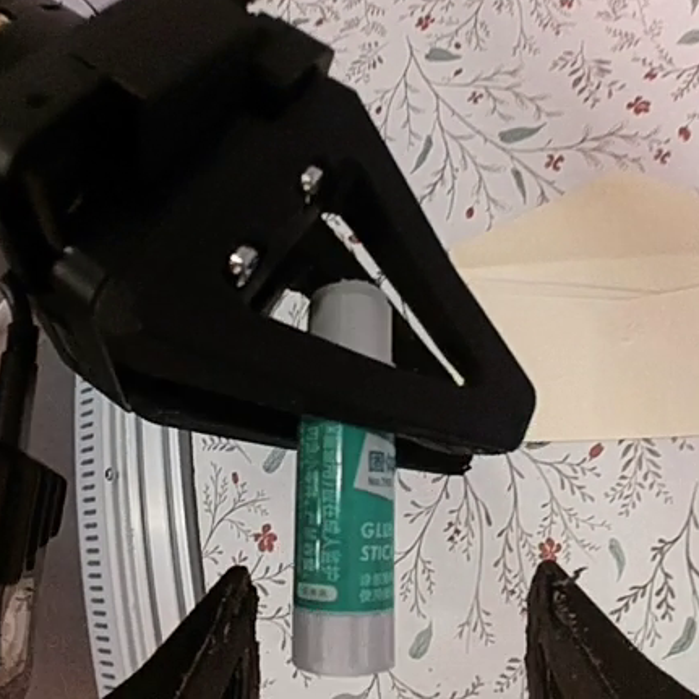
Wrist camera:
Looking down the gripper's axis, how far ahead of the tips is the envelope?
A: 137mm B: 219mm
B: 219mm
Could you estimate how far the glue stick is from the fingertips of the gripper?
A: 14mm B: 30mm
A: 14mm
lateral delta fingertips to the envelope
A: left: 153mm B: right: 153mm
B: right: 153mm
